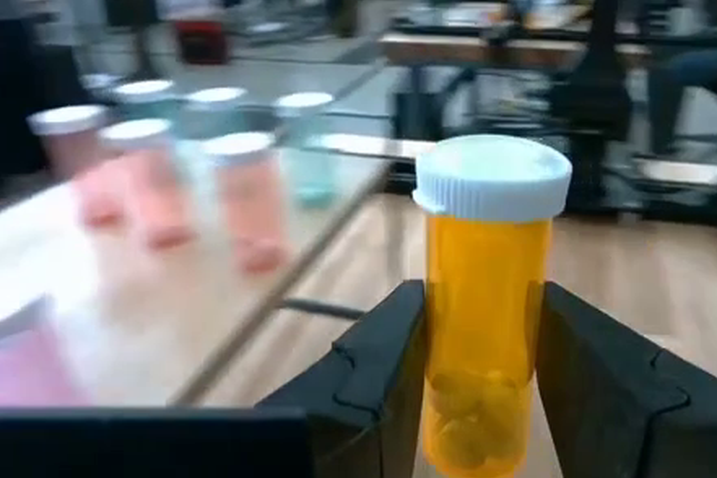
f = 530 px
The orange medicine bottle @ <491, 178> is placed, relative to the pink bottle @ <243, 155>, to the right in this shot.
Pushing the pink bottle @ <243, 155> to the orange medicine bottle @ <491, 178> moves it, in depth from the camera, closer
